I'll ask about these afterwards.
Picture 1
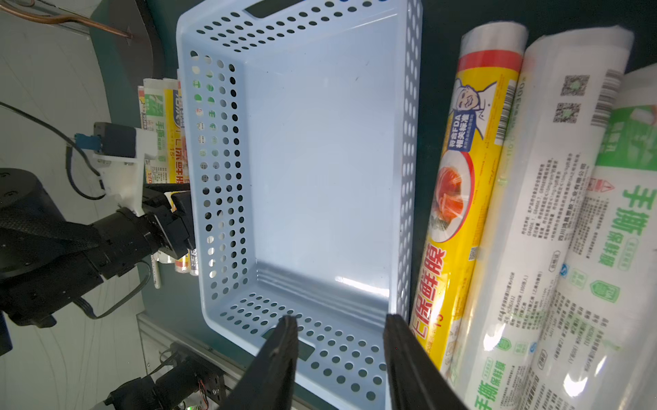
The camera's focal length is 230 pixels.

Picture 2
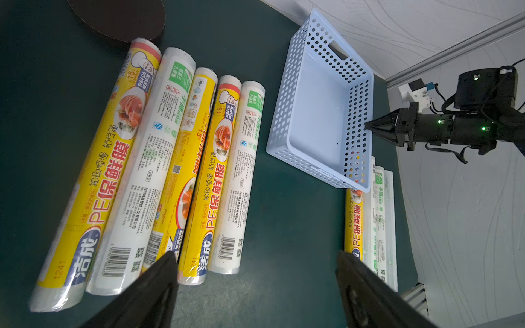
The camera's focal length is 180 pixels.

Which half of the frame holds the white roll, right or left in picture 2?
left
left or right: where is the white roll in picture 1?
right
